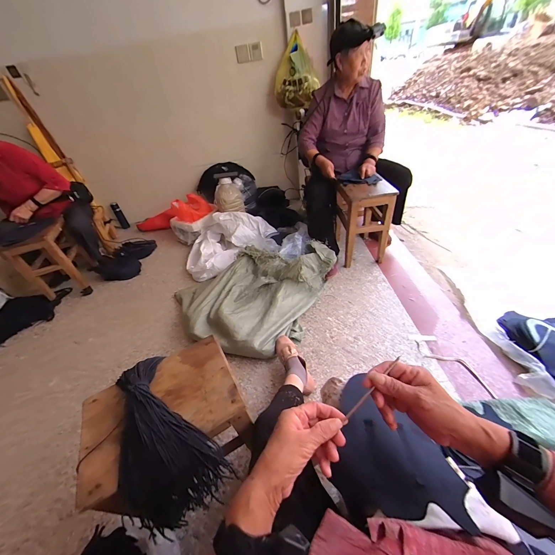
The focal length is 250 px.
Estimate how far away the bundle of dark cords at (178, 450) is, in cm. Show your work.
Edge pixels: (121, 374), (205, 508)
Physical size ≈ 32.9 cm
Size in pixels = √((205 − 121)² + (508 − 374)²) = 158 px
Depth = focal length × physical size ÷ size in pixels = 250 × 32.9 ÷ 158 = 52.1 cm
